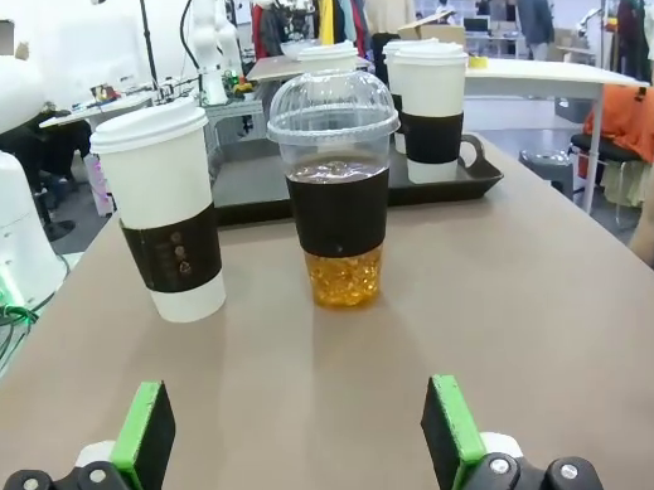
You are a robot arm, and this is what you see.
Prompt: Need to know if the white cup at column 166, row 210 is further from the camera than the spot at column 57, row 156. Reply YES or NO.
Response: NO

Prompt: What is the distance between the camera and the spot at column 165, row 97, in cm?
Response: 239.9 cm

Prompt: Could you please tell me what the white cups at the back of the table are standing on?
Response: A dark tray with handles

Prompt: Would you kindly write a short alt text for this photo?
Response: A robot gripper's two fingers face takeaway cups on a brown tabletop in a busy workshop.

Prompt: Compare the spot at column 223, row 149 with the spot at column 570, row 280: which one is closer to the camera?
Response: the spot at column 570, row 280

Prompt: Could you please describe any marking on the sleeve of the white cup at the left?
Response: The dark sleeve has a few small, lighter symbols printed in a vertical column.

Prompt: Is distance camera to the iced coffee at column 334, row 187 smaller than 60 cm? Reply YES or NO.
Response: YES

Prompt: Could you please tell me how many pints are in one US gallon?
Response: Eight pints

